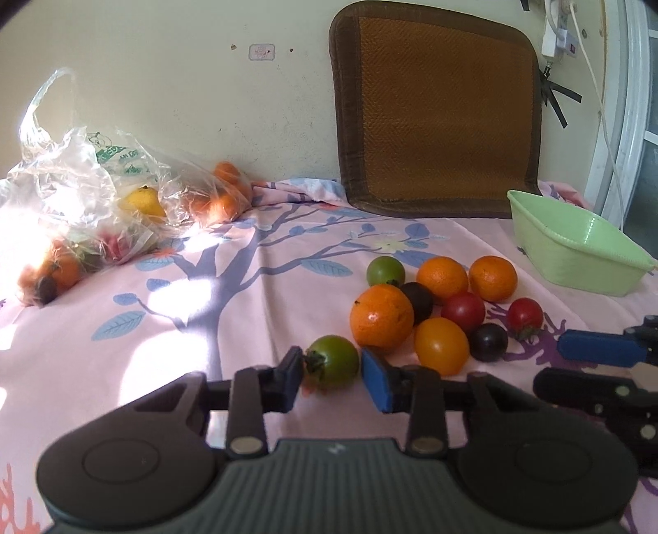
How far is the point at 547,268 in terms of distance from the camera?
0.248 metres

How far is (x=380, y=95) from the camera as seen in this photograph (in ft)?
1.192

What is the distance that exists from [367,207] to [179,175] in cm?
23.5

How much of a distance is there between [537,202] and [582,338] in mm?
260

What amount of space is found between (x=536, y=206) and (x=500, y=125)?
0.170m

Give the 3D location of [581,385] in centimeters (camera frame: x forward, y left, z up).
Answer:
(10.2, -11.4, -4.8)

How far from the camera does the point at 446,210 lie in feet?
1.289

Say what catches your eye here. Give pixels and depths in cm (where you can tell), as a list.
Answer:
- green fruit (385, 270): 21.1 cm
- clear plastic bag (95, 192)
- brown woven cushion (435, 107): 38.1 cm
- yellow tomato (441, 346): 15.3 cm
- green tomato (333, 362): 13.8 cm

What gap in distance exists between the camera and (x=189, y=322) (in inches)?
7.36

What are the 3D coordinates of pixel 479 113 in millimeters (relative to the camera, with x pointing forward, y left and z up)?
(391, -225, 267)

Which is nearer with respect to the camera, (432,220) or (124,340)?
(124,340)

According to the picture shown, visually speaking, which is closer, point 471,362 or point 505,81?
point 471,362

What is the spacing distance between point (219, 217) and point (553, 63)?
656mm

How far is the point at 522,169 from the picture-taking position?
1.507 feet

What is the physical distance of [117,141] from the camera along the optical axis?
0.261 meters

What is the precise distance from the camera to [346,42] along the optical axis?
0.311 meters

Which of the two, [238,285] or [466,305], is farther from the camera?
[238,285]

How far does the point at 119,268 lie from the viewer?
238mm
